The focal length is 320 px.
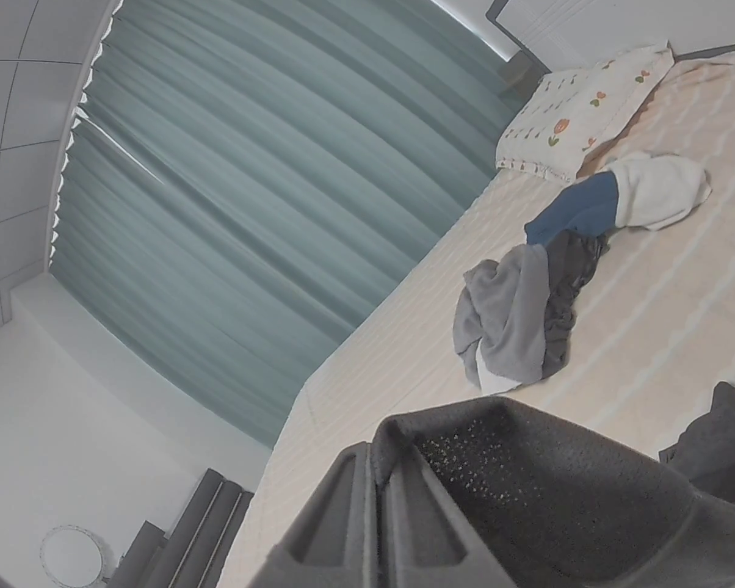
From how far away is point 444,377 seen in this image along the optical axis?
0.655 meters

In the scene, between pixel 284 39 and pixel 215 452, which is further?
pixel 215 452

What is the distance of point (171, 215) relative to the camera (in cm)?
182.7

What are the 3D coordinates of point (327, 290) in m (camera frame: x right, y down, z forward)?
(-0.243, -0.021, 1.914)

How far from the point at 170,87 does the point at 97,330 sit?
7.210 feet

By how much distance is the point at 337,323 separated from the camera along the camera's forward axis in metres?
2.006

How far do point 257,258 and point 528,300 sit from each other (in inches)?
68.26

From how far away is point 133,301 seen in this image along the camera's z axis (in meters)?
2.209

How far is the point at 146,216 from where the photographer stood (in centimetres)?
185.4

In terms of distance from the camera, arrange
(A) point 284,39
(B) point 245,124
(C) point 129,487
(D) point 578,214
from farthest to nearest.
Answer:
(C) point 129,487
(B) point 245,124
(A) point 284,39
(D) point 578,214

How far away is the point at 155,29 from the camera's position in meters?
1.294

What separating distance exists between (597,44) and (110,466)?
3.709 meters

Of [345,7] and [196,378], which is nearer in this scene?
[345,7]

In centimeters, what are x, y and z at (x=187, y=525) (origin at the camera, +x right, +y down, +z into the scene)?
(-132.8, 171.9, 183.8)

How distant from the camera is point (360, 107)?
1.432 meters

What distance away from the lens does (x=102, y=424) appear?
2.102 meters

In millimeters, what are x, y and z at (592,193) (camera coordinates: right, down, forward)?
(348, -152, 410)

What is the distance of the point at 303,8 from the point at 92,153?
5.818 feet

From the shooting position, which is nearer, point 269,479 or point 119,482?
point 269,479

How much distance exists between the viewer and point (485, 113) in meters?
1.374

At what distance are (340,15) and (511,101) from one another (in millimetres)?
956

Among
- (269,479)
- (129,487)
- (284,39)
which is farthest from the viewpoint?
(129,487)

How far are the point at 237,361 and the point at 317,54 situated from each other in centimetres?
210.4
